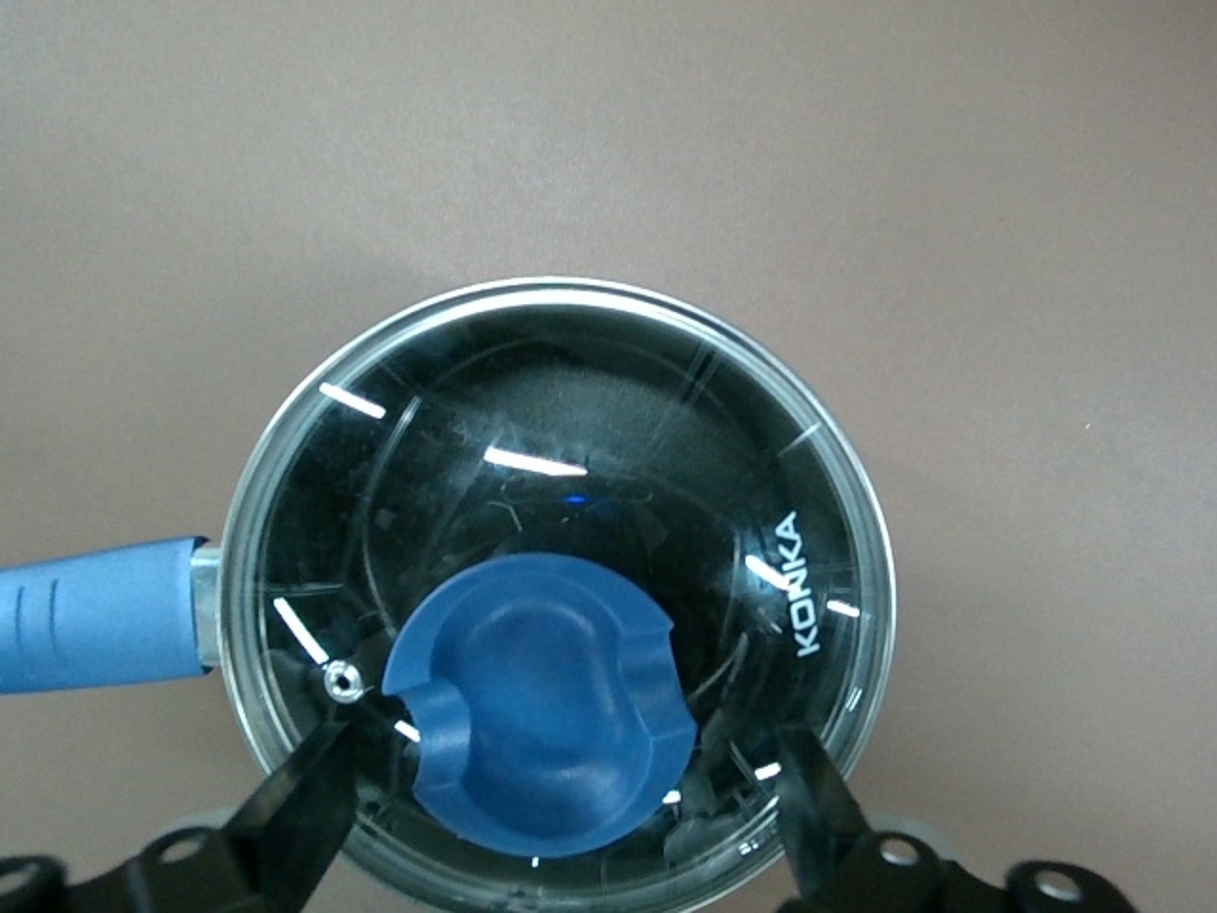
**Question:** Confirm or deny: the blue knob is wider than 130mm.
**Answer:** Nope

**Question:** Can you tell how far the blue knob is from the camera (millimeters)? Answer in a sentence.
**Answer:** From the look of it, the blue knob is 150mm from the camera.

